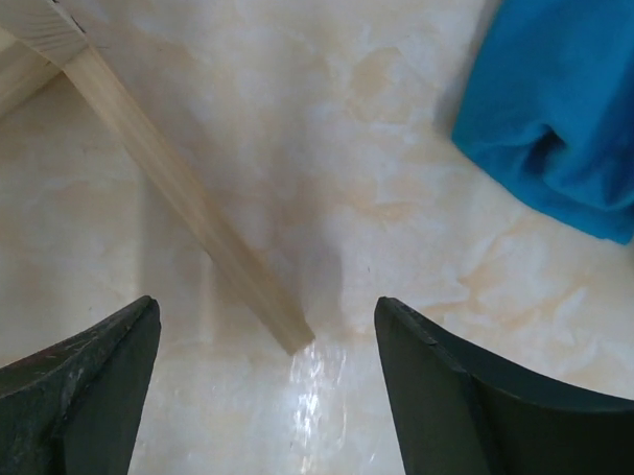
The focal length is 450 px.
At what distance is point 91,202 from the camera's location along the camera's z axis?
0.162m

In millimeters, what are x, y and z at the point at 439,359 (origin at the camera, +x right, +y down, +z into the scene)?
(25, 25, 95)

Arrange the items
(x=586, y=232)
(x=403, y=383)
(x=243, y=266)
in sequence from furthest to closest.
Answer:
(x=586, y=232)
(x=243, y=266)
(x=403, y=383)

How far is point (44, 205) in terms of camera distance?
15.9 centimetres

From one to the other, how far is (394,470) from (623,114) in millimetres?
167

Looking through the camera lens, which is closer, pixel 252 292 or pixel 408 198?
pixel 252 292

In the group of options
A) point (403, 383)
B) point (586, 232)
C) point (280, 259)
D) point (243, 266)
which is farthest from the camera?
point (586, 232)

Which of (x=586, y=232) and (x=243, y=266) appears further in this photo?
(x=586, y=232)

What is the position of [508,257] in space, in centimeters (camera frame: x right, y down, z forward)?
(8.1, 0.9, 19.9)

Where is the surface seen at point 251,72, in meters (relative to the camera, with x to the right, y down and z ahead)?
(-0.025, -0.062, 0.169)

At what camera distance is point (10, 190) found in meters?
0.156

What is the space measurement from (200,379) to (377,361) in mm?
74

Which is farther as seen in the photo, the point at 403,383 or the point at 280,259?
the point at 280,259

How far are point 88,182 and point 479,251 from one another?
0.523 ft

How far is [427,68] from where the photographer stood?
0.182 meters

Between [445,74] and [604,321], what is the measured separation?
0.433 feet

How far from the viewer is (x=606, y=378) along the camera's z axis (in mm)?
216

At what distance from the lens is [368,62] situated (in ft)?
0.582

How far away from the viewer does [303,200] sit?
7.02 inches

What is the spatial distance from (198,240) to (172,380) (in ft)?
0.204

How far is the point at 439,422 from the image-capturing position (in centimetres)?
9.5

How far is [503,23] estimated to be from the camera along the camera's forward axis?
17.4 cm

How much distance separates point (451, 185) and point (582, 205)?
5.3 centimetres
